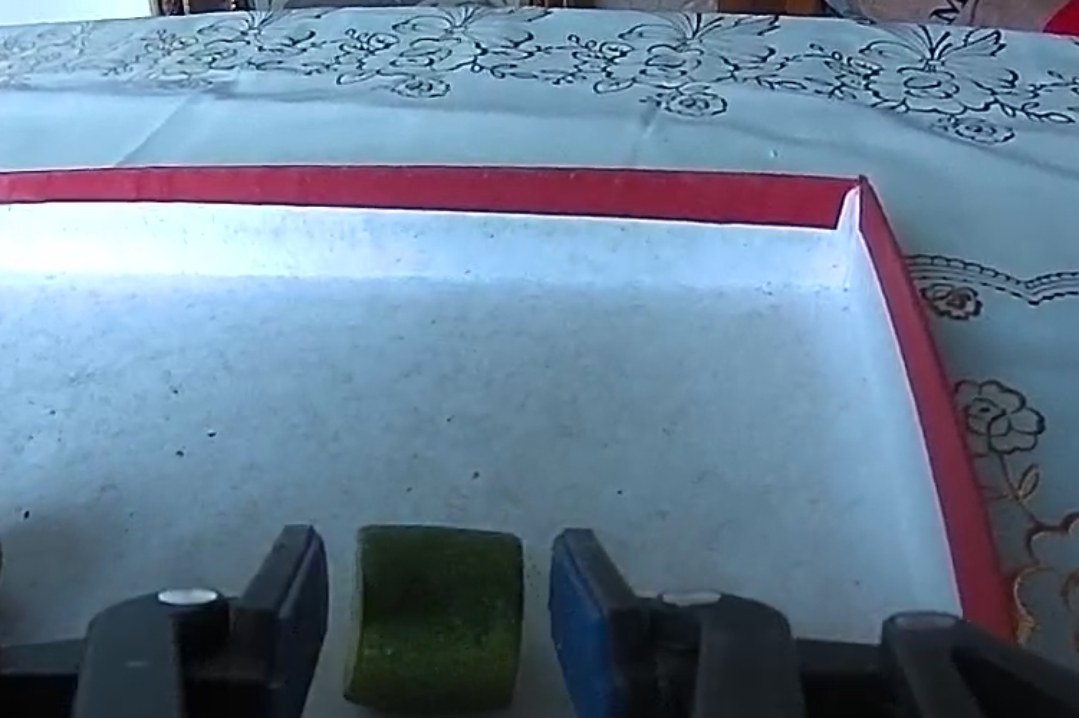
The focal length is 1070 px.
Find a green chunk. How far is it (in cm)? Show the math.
Position in the image: (440, 595)
Opposite edges: (359, 615), (520, 627)
Span in the image = sqrt((520 - 359)**2 + (627 - 615)**2) = 161 px
True span ~ 2.6 cm
Depth = focal length * true span / span in the image = 1070 * 2.6 / 161 = 17.3 cm
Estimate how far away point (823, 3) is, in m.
1.044
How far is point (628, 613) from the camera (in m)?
0.101
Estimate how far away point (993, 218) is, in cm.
32.6
